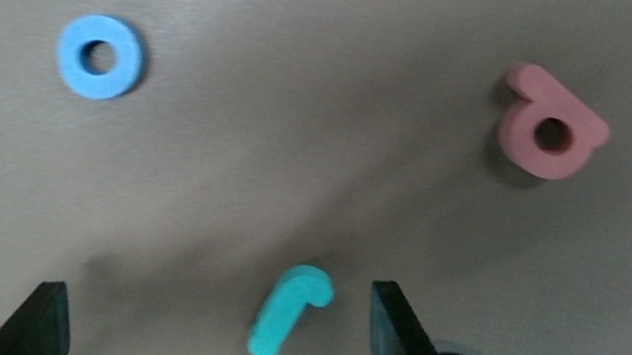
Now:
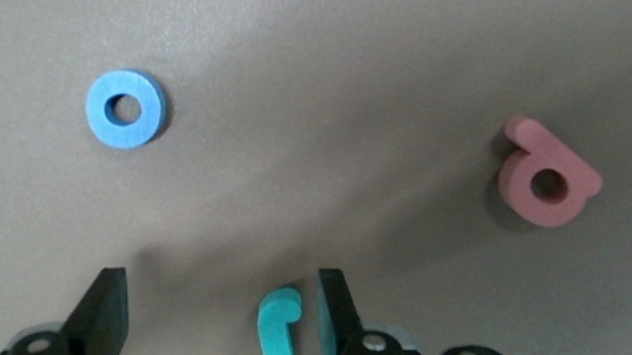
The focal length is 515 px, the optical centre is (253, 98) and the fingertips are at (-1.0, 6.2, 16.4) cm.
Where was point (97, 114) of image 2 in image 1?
[69, 63]
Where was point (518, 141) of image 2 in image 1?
[520, 88]
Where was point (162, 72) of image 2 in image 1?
[139, 17]
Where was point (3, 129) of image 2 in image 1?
out of view
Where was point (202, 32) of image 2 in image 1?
out of view
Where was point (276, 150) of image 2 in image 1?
[272, 119]
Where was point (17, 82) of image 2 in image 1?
out of view
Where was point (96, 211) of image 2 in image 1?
[67, 174]
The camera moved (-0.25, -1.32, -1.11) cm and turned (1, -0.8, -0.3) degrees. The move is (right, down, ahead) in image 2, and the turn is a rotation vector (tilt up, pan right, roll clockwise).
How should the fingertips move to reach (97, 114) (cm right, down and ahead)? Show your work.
Same point in image 1: (69, 63)
Lens distortion: small
Corrected for the turn = (69, 63) rotated by (-1, 0.8, 0.3) degrees = (77, 71)
Parallax in y = 71 - 114 = -43 px
Pixels from centre = 71 - 98 = -27 px
Depth = (focal length * move down - pixels from centre * move ahead) / parallax = (515 * (-1.32) - (-27) * (-1.11)) / (-43) = (-679.8 - 29.97) / (-43) = -709.77 / (-43) = 16.5 cm
Right of the camera = (x - centre x) * depth / focal length = (97 - 253) * 16.5 / 515 = -5.0 cm
Down from the camera = (y - centre y) * depth / focal length = (114 - 98) * 16.5 / 515 = 0.5 cm
From the fingertips = (right, down, depth) - fingertips = (-5.0, 0.5, 16.5) - (-1.0, 6.2, 16.4) = (-4.0, -5.7, 0.1) cm
Between the fingers? no
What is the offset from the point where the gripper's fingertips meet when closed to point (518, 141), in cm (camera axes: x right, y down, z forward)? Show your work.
Same point in image 1: (520, 88)
Lens distortion: small
Corrected for the turn = (520, 88) rotated by (-1, 0.8, 0.3) degrees = (529, 98)
Parallax in y = 98 - 141 = -43 px
Pixels from centre = 98 - 98 = 0 px
Depth = (focal length * move down - pixels from centre * move ahead) / parallax = (515 * (-1.32) - 0 * (-1.11)) / (-43) = (-679.8 - 0) / (-43) = -679.8 / (-43) = 15.8 cm
Right of the camera = (x - centre x) * depth / focal length = (518 - 253) * 15.8 / 515 = 8.1 cm
Down from the camera = (y - centre y) * depth / focal length = (141 - 98) * 15.8 / 515 = 1.3 cm
From the fingertips = (right, down, depth) - fingertips = (8.1, 1.3, 15.8) - (-1.0, 6.2, 16.4) = (9.1, -4.9, -0.6) cm
Between the fingers? no
